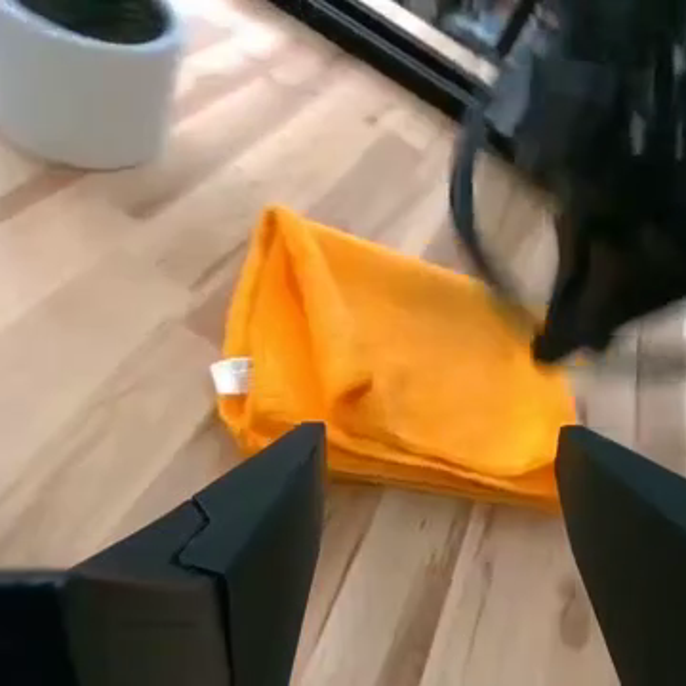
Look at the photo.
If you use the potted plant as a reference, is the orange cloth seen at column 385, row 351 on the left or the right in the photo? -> right
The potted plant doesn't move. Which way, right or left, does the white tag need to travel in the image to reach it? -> left
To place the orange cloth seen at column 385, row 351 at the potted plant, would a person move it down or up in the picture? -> up
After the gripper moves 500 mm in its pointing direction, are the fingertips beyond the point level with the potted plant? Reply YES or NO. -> YES
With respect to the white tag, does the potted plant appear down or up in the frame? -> up
